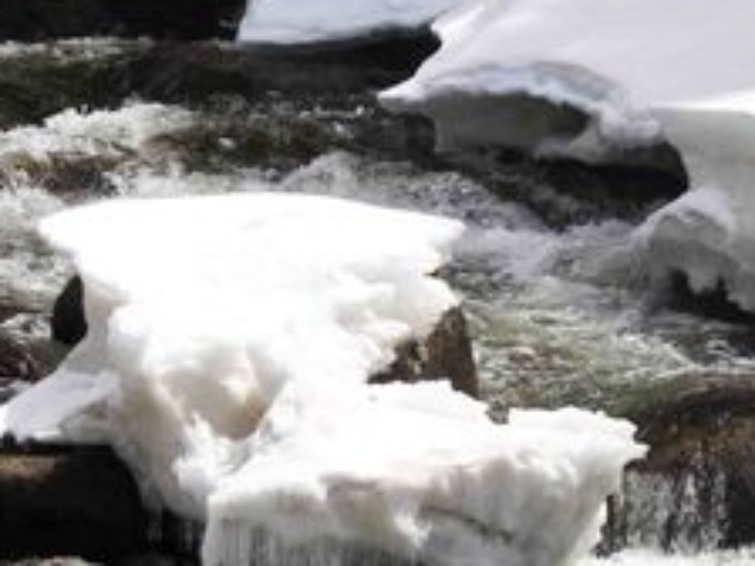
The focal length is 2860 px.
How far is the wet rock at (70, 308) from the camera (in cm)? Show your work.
Edges: (66, 281), (72, 348)
Real size ≈ 32.9 cm
Size in the image = √((72 − 66)² + (348 − 281)²) = 67 px
Depth = focal length × real size ÷ size in the image = 2860 × 32.9 ÷ 67 = 1404.4 cm
